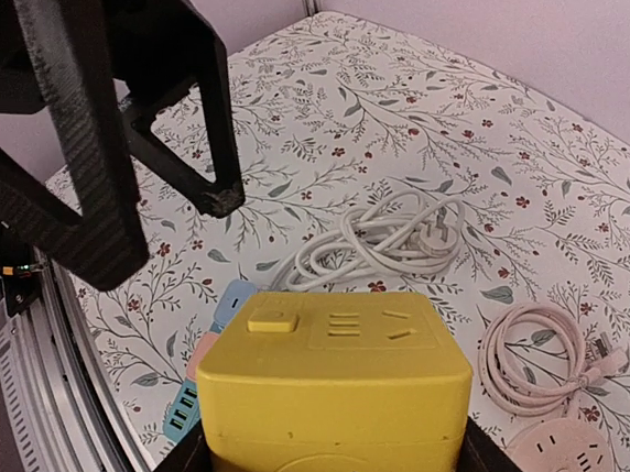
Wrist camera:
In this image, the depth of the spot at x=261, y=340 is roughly 87 millimeters.
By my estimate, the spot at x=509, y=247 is 358 millimeters from the camera.
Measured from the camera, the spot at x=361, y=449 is 70 millimeters away.
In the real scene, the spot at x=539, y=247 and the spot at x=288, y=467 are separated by 372 millimeters, point to point.
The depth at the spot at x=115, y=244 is 66 millimeters.
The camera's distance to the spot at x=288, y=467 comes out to 72 millimeters.
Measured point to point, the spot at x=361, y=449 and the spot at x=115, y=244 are 65 millimeters apart.
